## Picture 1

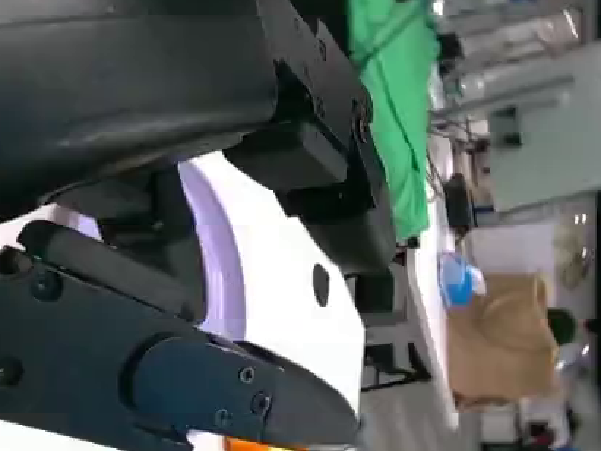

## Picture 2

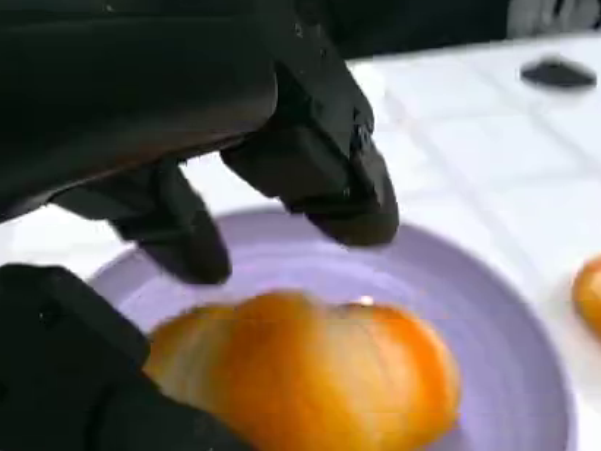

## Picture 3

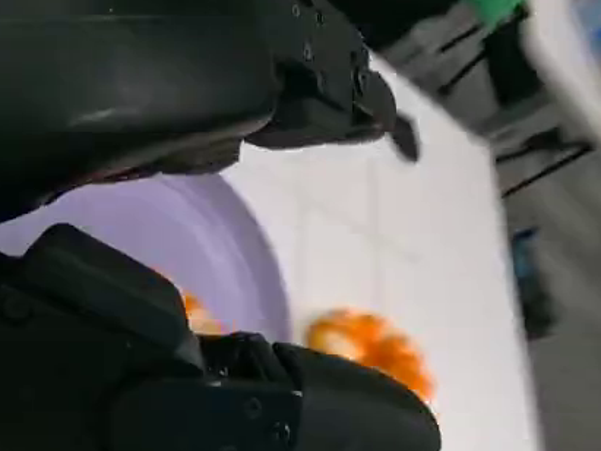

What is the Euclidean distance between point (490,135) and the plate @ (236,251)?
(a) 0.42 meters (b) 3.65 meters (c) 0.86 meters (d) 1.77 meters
(c) 0.86 meters
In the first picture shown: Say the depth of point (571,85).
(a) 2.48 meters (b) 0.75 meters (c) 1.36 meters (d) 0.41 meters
(c) 1.36 meters
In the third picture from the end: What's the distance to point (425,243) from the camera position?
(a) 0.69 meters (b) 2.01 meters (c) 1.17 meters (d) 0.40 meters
(c) 1.17 meters
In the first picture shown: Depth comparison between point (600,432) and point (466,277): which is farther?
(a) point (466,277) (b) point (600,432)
(b) point (600,432)
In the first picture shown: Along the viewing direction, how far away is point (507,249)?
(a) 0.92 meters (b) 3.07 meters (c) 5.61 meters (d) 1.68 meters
(c) 5.61 meters
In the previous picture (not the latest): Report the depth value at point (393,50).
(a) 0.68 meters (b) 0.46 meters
(a) 0.68 meters
